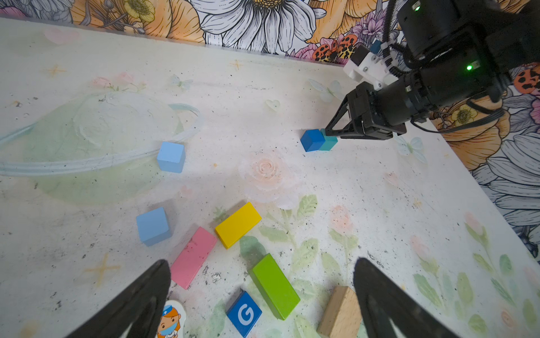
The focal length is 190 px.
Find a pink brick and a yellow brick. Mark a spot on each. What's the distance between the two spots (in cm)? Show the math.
Pink brick: at (194, 257), depth ≈ 22.9 cm
Yellow brick: at (238, 224), depth ≈ 26.2 cm
Offset across the image ≈ 5.5 cm
Depth offset = 26.2 - 22.9 = 3.3 cm
Straight-line distance = √(offset across the image² + depth offset²) = √(5.5² + 3.3²) = 6.4 cm
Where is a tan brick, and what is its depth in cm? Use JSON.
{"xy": [340, 313], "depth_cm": 22.9}
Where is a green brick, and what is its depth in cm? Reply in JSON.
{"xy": [274, 286], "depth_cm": 22.5}
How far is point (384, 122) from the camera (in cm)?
28.1
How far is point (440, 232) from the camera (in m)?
0.372
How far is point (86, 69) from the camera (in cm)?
33.6
